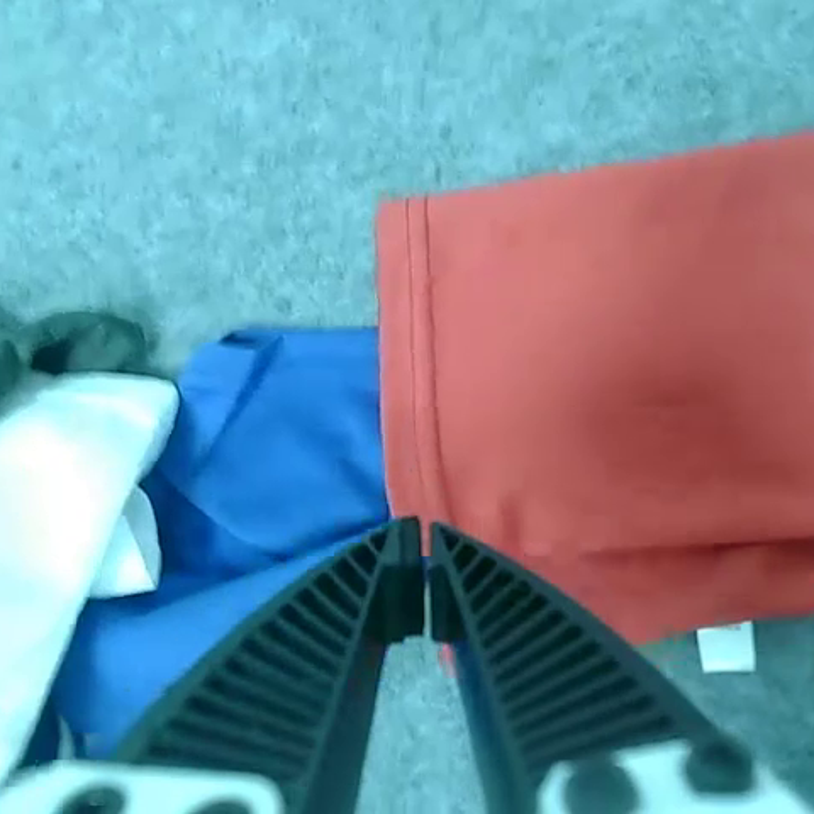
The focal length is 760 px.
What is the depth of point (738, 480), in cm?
22.5
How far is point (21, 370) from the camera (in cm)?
25.5
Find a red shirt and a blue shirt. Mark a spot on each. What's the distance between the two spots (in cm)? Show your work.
Red shirt: at (691, 356), depth ~ 24.1 cm
Blue shirt: at (268, 492), depth ~ 25.6 cm
Difference across the image ~ 14.4 cm
Depth difference = 25.6 - 24.1 = 1.5 cm
Straight-line distance = sqrt(difference across the image**2 + depth difference**2) = sqrt(14.4**2 + 1.5**2) = 14.5 cm
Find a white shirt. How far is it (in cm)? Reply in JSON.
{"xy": [29, 511], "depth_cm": 22.3}
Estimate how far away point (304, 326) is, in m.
0.280
